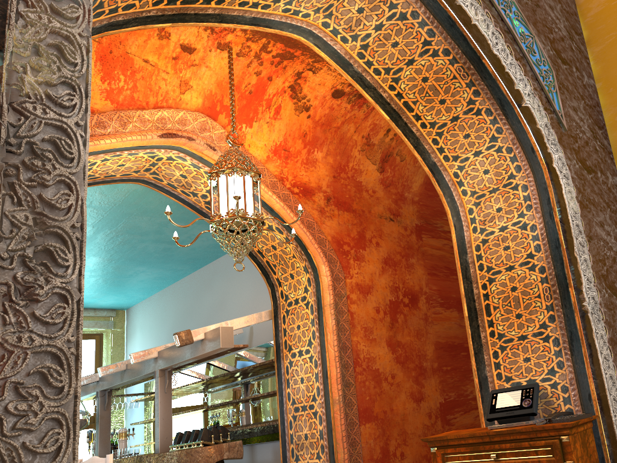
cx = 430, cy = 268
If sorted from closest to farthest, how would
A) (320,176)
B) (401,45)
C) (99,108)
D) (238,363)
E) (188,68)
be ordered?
1. (401,45)
2. (99,108)
3. (188,68)
4. (320,176)
5. (238,363)

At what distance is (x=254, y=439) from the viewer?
7.96m

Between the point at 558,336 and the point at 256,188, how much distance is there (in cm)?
302

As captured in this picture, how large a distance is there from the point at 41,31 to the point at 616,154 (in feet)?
19.4

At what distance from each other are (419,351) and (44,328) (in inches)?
247

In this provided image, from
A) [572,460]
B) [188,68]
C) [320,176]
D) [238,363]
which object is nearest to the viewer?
[572,460]

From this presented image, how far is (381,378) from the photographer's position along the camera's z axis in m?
6.77

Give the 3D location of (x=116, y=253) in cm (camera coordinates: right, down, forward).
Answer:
(-515, -24, 837)

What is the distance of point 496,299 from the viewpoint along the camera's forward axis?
4794mm

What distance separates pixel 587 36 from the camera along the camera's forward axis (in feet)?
22.1

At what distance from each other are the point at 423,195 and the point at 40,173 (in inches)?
279

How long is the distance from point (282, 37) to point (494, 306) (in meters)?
3.57

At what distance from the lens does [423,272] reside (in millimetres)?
8061

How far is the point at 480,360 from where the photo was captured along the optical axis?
4835mm

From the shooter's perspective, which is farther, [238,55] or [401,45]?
[238,55]

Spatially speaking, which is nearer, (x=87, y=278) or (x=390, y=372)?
(x=390, y=372)

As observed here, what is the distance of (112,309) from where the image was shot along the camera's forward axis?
38.1 ft

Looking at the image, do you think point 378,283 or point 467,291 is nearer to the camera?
point 467,291

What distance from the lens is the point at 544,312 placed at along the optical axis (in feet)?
14.7

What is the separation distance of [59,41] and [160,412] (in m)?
6.51

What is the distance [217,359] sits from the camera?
9.02 meters

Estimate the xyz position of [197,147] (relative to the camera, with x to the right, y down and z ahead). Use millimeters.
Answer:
(-2559, -1305, 5542)

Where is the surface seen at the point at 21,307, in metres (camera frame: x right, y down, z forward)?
(-1.07, 0.10, 1.34)
